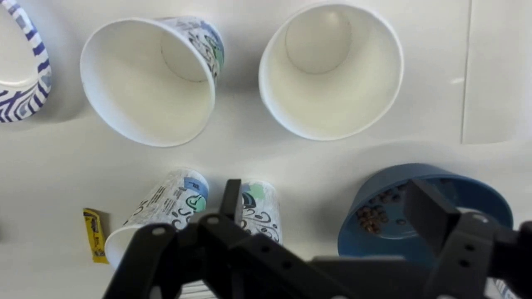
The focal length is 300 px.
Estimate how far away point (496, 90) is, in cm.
30.1
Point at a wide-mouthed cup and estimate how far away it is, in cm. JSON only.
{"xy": [333, 71], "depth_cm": 29.5}
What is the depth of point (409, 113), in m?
0.321
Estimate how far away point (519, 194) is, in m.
0.365
